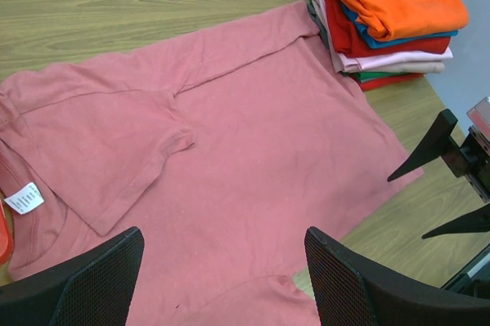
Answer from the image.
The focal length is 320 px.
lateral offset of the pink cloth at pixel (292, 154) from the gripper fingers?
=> 3.8 in to the right to line up with the pink cloth at pixel (292, 154).
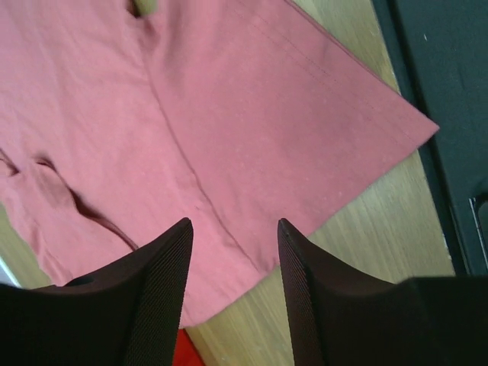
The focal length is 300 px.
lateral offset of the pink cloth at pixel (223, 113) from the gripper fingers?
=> 0.4 in to the left to line up with the pink cloth at pixel (223, 113).
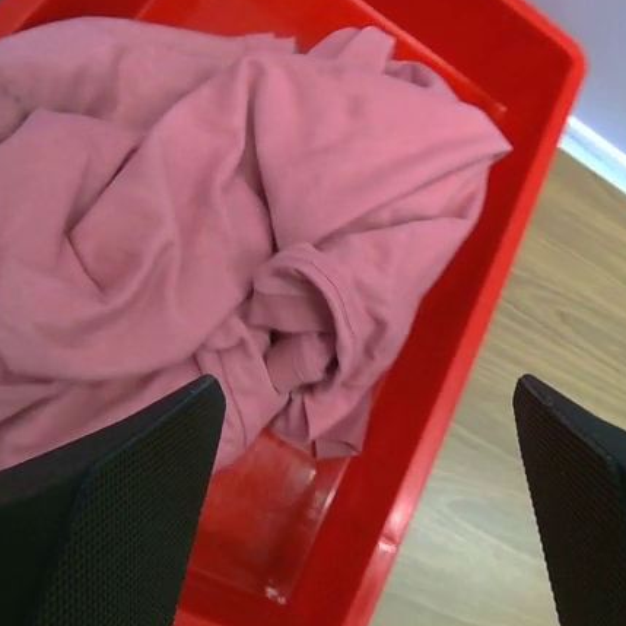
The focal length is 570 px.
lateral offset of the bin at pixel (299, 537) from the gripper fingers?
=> 1.9 in to the left to line up with the bin at pixel (299, 537).
